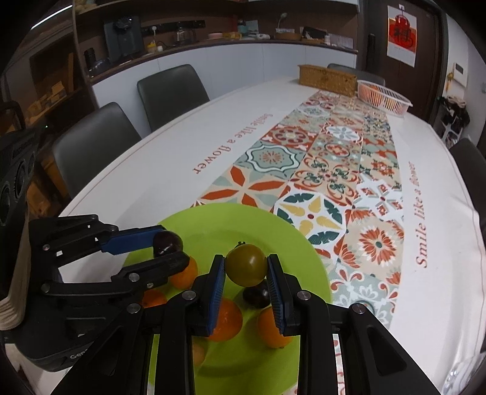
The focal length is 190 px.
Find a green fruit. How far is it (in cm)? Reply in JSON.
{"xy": [245, 263], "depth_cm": 10.9}
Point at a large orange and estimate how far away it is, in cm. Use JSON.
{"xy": [183, 280], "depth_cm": 15.7}
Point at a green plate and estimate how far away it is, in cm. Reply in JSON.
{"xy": [240, 365], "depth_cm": 11.9}
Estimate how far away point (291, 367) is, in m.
0.106
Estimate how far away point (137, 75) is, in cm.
63.0
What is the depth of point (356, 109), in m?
0.478
